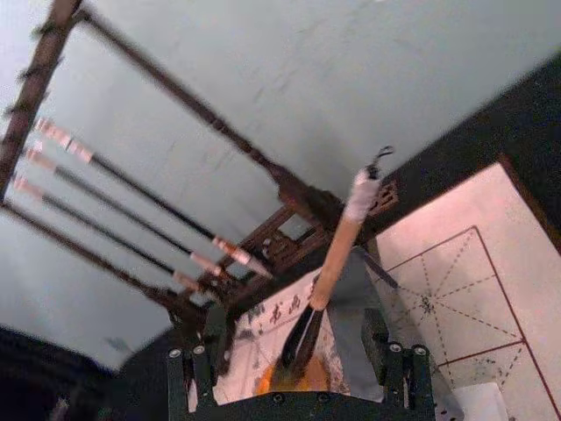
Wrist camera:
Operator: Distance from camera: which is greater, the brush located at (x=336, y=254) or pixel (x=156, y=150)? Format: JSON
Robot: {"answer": "pixel (x=156, y=150)"}
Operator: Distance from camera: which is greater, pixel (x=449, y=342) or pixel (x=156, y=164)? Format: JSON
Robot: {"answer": "pixel (x=156, y=164)"}
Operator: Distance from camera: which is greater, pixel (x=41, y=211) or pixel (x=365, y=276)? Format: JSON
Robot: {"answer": "pixel (x=41, y=211)"}
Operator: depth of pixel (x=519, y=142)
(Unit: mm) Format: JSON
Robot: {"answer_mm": 294}
